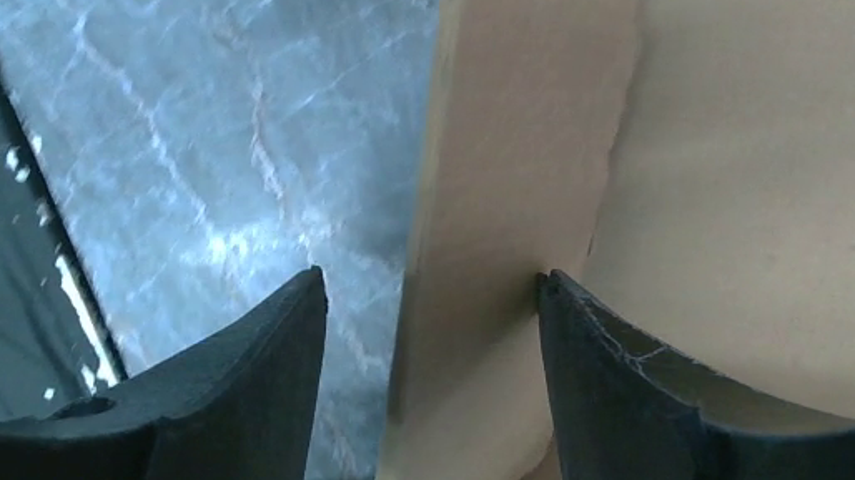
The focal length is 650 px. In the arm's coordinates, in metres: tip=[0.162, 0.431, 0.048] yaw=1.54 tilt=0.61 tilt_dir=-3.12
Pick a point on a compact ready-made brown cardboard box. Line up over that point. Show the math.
Compact ready-made brown cardboard box: at (702, 73)
Going straight down, the gripper lands at: (431, 286)
Error right in the picture: about 0.068 m
Error up in the picture: about 0.046 m
Picture right, in the arm's axes = (cos(yaw), sin(yaw)) = (cos(1.54), sin(1.54)) = (0.031, 1.000)
Picture up, in the arm's axes = (-sin(yaw), cos(yaw)) = (-1.000, 0.031)
Move = error right * picture right + error up * picture up = 0.068 * (0.031, 1.000) + 0.046 * (-1.000, 0.031) = (-0.044, 0.069) m
New position = tip + move = (0.162, 0.431) + (-0.044, 0.069) = (0.118, 0.500) m
Distance to move = sqrt((-0.044)^2 + 0.069^2) = 0.082 m
Lined up before the move (within 0.02 m)? 0.082 >= 0.02, so no
